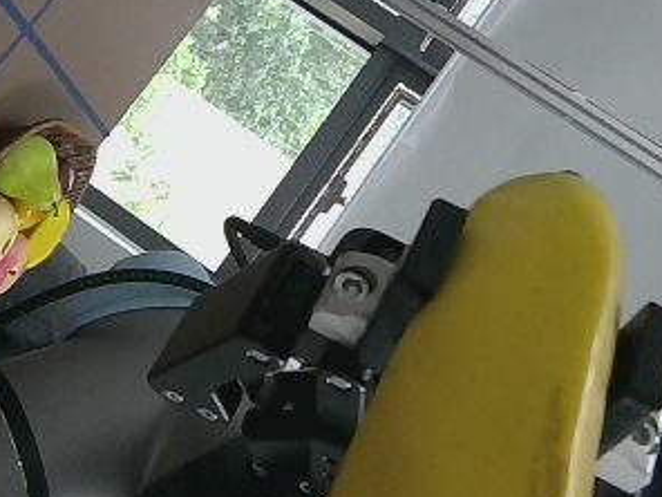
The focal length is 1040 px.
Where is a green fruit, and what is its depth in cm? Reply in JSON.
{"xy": [23, 173], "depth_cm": 106.1}
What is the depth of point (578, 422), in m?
0.183
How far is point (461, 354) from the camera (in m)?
0.192
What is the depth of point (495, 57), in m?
1.394
